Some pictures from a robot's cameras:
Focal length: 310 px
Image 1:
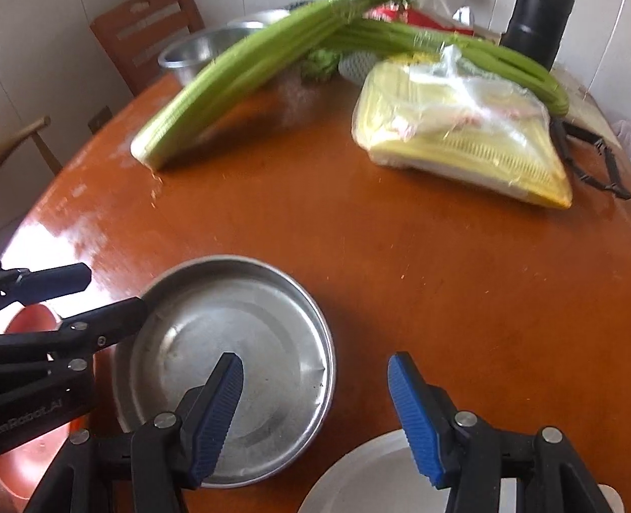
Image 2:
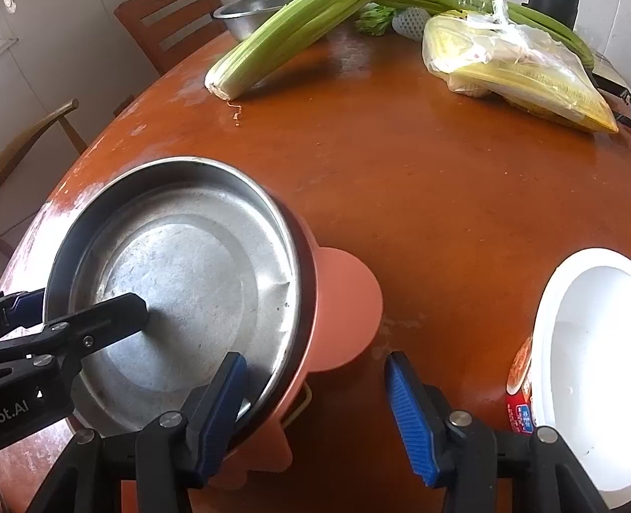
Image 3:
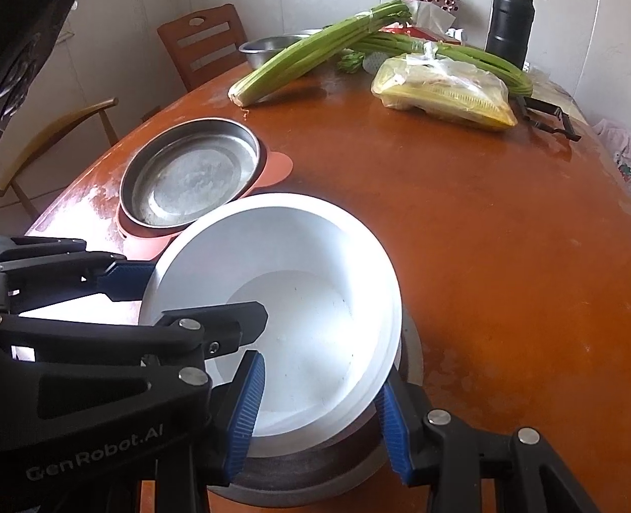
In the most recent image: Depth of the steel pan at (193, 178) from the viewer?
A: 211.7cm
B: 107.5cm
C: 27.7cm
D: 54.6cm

C

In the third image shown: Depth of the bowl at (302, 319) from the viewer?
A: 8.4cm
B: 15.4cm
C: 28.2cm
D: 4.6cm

B

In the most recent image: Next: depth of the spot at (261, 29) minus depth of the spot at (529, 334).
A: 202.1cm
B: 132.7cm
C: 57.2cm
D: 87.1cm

D

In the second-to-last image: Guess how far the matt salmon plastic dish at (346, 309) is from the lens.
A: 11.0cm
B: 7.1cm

A

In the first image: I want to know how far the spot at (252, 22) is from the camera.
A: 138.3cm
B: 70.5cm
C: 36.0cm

C

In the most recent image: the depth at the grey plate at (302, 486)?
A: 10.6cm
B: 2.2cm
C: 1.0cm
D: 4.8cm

A

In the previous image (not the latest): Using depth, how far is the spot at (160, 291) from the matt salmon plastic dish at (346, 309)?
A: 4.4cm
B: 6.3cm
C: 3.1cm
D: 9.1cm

D

